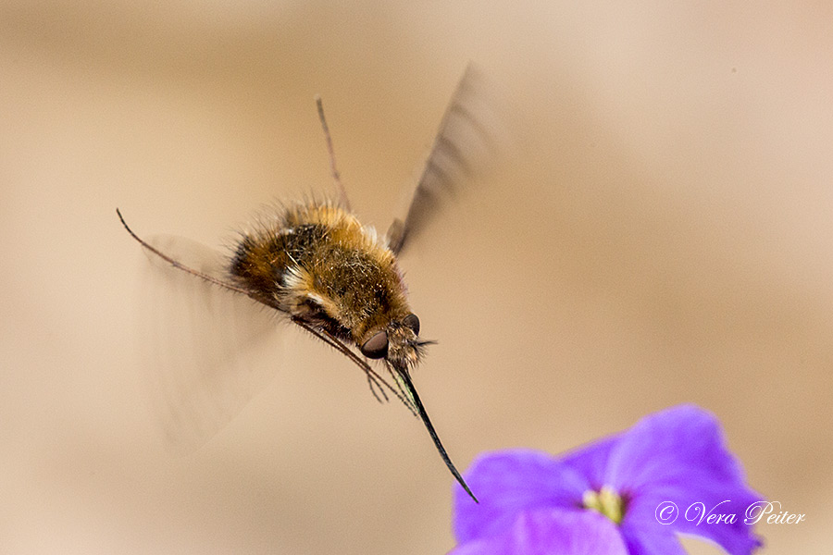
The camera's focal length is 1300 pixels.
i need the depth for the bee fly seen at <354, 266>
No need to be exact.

about 6 cm

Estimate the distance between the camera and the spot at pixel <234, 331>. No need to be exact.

about 6 cm

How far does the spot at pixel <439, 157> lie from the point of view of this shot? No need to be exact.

about 6 cm

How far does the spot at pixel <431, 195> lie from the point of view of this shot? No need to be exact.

about 6 cm

